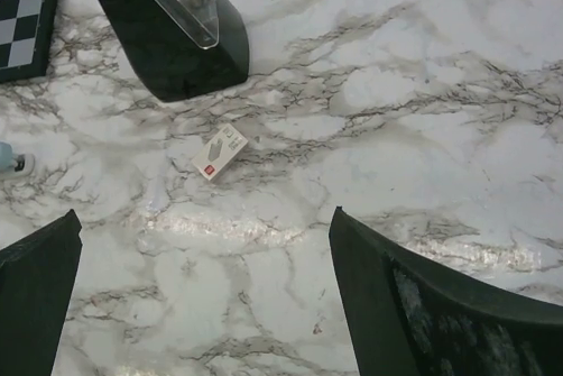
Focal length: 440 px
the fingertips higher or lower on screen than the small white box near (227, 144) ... lower
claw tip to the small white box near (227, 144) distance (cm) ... 28.4
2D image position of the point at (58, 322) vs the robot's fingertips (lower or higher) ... lower
